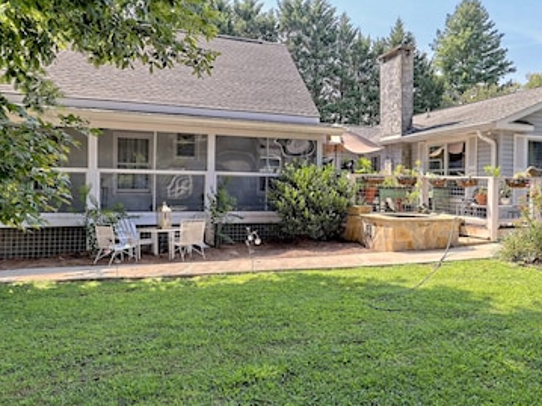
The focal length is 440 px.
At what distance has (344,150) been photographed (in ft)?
44.7

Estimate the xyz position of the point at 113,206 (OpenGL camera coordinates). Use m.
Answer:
(-3.30, -0.04, -10.22)

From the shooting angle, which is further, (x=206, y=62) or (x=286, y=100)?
(x=286, y=100)

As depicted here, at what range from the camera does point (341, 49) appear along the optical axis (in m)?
34.2

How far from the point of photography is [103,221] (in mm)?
9292

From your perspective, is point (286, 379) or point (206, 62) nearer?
point (286, 379)

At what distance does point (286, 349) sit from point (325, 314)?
97 cm

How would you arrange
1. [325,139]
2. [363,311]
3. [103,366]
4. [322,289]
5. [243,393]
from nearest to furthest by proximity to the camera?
[243,393] < [103,366] < [363,311] < [322,289] < [325,139]

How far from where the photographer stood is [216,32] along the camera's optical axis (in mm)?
6180

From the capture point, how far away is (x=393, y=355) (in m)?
3.37

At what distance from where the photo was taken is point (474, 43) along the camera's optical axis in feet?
118

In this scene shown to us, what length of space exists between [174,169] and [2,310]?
5.71 meters

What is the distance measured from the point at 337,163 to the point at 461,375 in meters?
12.4

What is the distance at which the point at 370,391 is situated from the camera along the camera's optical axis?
281 cm

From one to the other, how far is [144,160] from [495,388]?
9.70 metres

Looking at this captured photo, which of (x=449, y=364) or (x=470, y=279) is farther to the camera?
(x=470, y=279)

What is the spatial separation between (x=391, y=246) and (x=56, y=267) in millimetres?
6001

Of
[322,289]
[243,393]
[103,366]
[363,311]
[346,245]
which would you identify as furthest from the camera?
[346,245]

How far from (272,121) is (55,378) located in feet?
28.3

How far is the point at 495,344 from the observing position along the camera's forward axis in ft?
11.3

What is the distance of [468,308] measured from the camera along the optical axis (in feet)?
14.8

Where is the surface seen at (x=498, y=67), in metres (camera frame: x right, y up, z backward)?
(20.04, 11.95, -35.58)

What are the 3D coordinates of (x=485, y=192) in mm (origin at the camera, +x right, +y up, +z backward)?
(5317, 255, -10197)
